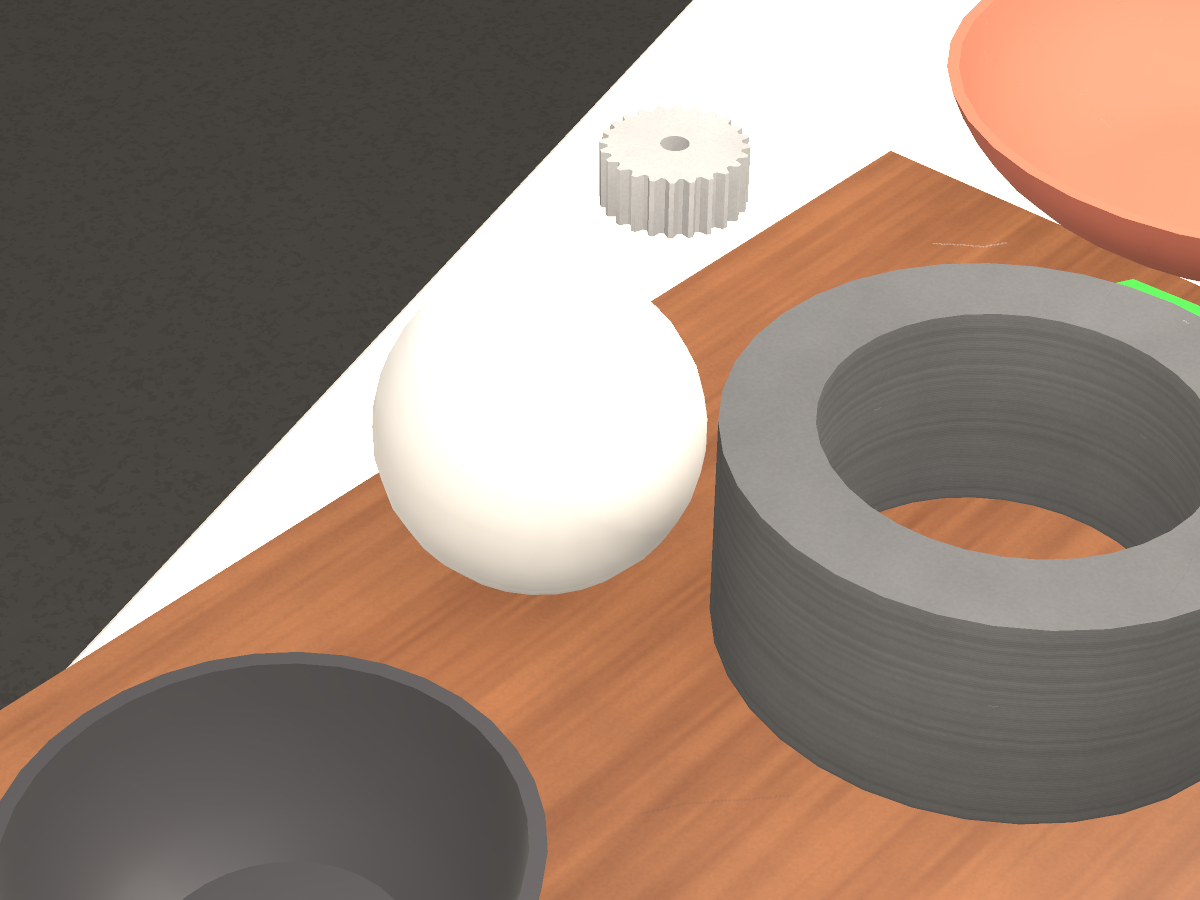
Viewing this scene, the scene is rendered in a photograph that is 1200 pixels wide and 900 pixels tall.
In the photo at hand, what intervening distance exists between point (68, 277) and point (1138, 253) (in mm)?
1741

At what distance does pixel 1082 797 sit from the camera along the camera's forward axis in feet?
1.388

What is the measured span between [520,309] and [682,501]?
5.0cm

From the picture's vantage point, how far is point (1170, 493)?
1.533ft

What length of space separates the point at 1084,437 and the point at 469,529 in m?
0.133

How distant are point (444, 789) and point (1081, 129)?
29.5cm

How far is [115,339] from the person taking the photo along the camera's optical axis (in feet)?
6.833

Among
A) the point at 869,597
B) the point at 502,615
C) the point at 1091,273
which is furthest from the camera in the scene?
the point at 1091,273

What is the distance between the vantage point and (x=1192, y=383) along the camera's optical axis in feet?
1.485

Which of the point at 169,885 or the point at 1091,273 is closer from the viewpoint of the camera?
the point at 169,885

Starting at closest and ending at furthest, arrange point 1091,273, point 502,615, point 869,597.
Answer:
1. point 869,597
2. point 502,615
3. point 1091,273

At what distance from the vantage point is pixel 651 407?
439 millimetres

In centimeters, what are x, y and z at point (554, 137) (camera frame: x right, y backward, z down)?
(-4.6, -236.4, -31.7)

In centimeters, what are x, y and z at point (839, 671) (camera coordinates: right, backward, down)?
(4.3, -42.0, 4.0)

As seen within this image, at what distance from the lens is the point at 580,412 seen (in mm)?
432

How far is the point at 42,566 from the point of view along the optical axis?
1.840 meters

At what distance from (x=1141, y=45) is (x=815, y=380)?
0.747ft

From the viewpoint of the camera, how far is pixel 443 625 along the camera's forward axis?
468 millimetres

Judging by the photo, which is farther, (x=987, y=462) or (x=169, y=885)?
(x=987, y=462)

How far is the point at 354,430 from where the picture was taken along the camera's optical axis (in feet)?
1.703

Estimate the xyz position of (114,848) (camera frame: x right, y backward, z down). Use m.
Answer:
(-0.084, -0.402, 0.069)

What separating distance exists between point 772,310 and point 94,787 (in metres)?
0.221
